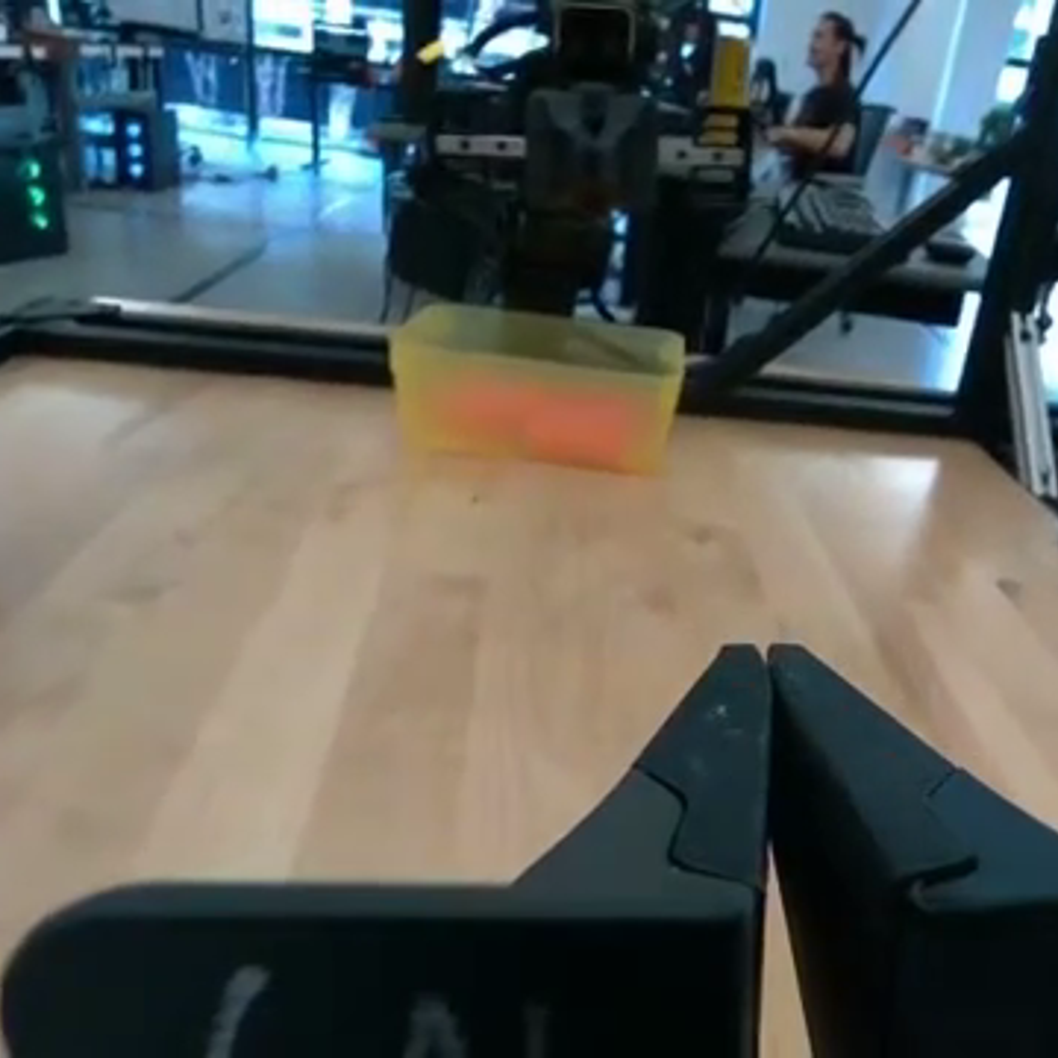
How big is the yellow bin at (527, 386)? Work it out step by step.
Real size ~ 17.2 cm
Edges: (391, 372), (675, 403)
Size in pixels = sqrt((675 - 391)**2 + (403 - 372)**2) = 286 px
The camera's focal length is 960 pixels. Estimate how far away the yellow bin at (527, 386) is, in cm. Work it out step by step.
Distance from the camera = focal length * real size / size in pixels = 960 * 17.2 / 286 = 57.7 cm
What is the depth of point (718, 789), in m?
0.07
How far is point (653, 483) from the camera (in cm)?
60.0
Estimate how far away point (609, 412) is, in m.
0.57
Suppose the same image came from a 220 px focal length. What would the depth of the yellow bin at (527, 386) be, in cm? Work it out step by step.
Distance from the camera = focal length * real size / size in pixels = 220 * 17.2 / 286 = 13.2 cm
